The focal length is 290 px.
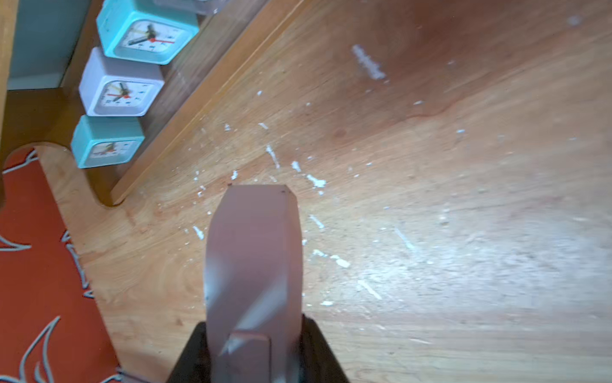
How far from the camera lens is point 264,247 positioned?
0.242 ft

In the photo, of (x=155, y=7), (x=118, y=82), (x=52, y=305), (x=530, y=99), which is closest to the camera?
(x=530, y=99)

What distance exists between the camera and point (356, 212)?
9.18 inches

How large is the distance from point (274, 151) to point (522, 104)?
0.531ft

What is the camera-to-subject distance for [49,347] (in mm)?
567

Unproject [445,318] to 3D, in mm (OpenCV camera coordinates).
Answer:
(92, 81, 225)

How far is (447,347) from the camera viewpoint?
23.1cm

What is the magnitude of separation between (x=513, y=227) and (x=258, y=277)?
0.17 meters

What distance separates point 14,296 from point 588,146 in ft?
2.88

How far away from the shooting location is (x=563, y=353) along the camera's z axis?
19.9 cm

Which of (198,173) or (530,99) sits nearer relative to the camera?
(530,99)

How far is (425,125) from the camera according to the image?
0.19 meters

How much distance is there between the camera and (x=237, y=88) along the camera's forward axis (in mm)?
253

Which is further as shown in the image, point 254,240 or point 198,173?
point 198,173

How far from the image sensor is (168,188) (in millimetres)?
347

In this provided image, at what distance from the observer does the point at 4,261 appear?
0.53 meters

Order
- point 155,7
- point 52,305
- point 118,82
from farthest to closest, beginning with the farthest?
point 52,305, point 118,82, point 155,7

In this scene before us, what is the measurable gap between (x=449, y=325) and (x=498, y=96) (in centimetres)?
14.2

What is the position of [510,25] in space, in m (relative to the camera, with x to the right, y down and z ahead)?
(0.101, -0.079, 0.163)

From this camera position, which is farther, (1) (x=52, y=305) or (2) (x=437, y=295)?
(1) (x=52, y=305)

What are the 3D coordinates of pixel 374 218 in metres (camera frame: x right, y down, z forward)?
(0.047, 0.017, 0.228)

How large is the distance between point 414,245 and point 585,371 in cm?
10.0
